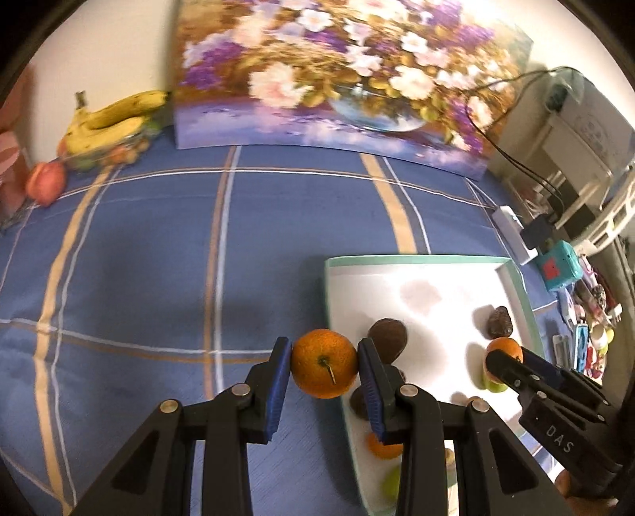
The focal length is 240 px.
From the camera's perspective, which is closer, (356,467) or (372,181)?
(356,467)

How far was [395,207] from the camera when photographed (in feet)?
0.984

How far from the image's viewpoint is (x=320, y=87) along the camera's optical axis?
265mm

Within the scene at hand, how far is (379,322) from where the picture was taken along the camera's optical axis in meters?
0.199

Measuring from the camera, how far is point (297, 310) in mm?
216

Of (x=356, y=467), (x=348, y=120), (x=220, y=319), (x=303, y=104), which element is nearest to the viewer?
(x=356, y=467)

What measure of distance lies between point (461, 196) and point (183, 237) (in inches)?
17.35

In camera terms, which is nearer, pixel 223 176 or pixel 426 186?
pixel 223 176

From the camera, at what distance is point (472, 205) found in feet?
1.211

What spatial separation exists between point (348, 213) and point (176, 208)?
0.666ft

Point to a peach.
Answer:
(46, 183)

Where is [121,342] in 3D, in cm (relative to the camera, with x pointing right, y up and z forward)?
(-18.3, -5.8, 16.1)

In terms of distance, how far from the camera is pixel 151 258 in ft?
0.669

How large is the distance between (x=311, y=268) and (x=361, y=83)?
0.923 ft

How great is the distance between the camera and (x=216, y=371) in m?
0.176

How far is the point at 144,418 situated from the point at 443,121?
0.560 m

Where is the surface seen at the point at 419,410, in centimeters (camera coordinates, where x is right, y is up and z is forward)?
(2.9, -3.9, 6.1)

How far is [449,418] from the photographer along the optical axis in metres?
0.061
